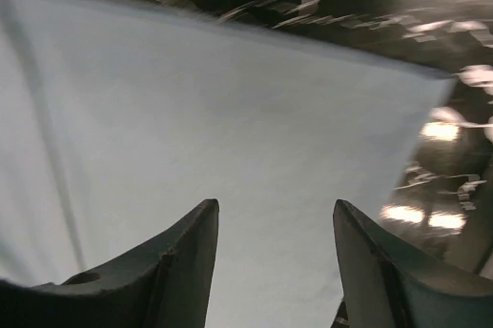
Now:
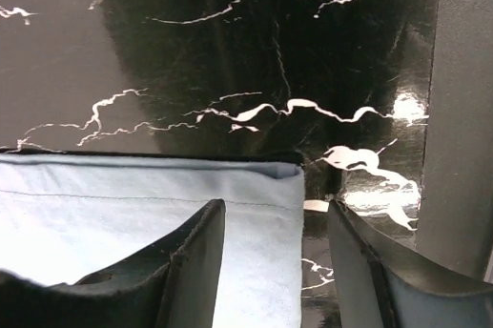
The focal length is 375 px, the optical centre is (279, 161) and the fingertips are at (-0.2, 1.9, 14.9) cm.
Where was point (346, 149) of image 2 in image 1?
[488, 67]
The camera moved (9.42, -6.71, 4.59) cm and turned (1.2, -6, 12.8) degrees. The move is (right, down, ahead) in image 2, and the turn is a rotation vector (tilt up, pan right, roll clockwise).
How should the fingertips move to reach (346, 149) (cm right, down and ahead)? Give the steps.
Same point in image 1: (488, 67)
Lens distortion: small
With the camera's turn undone = (488, 67) rotated by (-1.2, 6, -12.8) degrees = (513, 19)
Parallax in x = 513 − 346 = 167 px
Pixels from centre = 513 − 279 = 234 px
Depth = (focal length × move right − pixels from centre × move ahead) ÷ parallax = (375 × 9.42 − 234 × 4.59) ÷ 167 = (3532.5 − 1074.06) ÷ 167 = 2458.44 ÷ 167 = 14.7 cm
Right of the camera = (x − centre x) × depth ÷ focal length = (346 − 279) × 14.7 ÷ 375 = 2.6 cm
Down from the camera = (y − centre y) × depth ÷ focal length = (149 − 161) × 14.7 ÷ 375 = -0.5 cm
Offset = (right, down, depth) − fingertips = (2.6, -0.5, 14.7) − (-0.2, 1.9, 14.9) = (2.8, -2.4, -0.2) cm
Between the fingers? no
